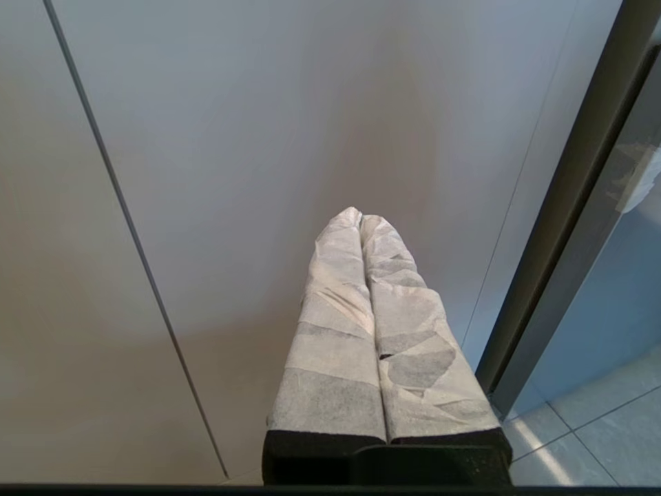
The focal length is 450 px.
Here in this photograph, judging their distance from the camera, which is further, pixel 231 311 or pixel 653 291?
pixel 653 291

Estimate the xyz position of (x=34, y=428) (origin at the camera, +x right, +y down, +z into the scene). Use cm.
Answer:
(-32.6, 19.8, 48.0)

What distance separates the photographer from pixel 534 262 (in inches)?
29.39

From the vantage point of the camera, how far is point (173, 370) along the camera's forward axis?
52.3 centimetres

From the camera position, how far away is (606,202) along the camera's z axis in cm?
59.0

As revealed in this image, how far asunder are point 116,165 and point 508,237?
0.534 m

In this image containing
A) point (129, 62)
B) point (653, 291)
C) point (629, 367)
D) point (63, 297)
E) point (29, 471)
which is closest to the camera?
point (129, 62)

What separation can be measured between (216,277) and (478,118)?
1.064 ft

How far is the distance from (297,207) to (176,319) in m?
0.176

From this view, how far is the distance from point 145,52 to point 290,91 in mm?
115

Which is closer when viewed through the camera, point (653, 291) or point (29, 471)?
point (29, 471)

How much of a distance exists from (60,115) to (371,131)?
0.260 metres

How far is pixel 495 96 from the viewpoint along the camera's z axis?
0.474 m

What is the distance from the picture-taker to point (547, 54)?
469 millimetres

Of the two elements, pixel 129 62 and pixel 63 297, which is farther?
pixel 63 297

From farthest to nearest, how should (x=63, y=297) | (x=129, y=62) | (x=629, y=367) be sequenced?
(x=629, y=367) > (x=63, y=297) > (x=129, y=62)

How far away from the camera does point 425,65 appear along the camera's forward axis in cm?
41.2

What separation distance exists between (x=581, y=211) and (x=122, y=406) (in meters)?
0.662

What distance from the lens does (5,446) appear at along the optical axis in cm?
47.8

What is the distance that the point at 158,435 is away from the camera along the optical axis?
595 millimetres

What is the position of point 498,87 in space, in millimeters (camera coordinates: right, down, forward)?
(174, -167, 469)

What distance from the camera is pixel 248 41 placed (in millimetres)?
330

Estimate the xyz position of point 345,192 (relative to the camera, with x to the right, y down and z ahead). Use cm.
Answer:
(1.5, -5.8, 46.6)
